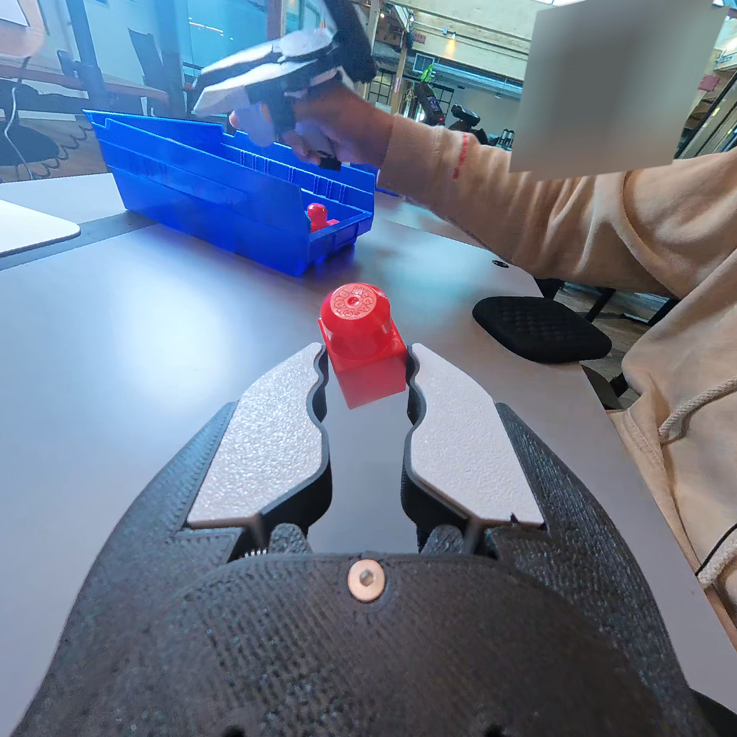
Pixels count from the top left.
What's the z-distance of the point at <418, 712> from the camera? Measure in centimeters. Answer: 3.8
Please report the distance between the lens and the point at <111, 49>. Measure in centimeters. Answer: 389.7
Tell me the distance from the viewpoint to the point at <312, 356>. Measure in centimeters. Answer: 11.5
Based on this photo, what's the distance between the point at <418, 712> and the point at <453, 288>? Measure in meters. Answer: 0.474
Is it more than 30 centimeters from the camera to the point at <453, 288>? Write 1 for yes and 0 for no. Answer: 1
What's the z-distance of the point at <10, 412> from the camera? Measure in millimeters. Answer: 174
